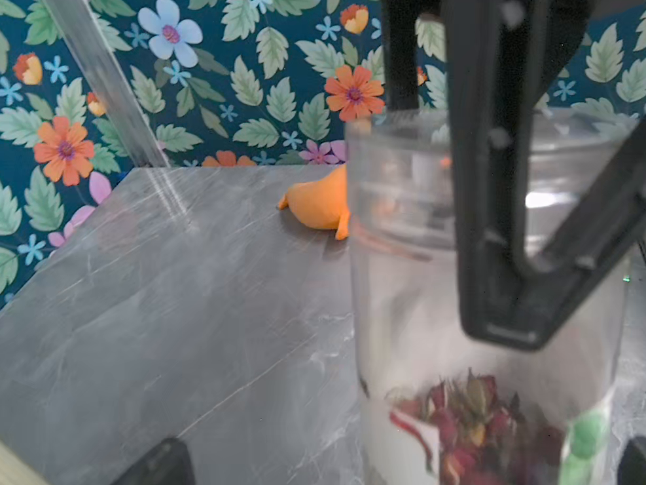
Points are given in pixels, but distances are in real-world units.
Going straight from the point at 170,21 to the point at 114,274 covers 0.320 meters.
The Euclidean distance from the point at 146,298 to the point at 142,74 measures 0.333 meters.
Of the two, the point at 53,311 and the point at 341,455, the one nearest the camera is the point at 341,455.
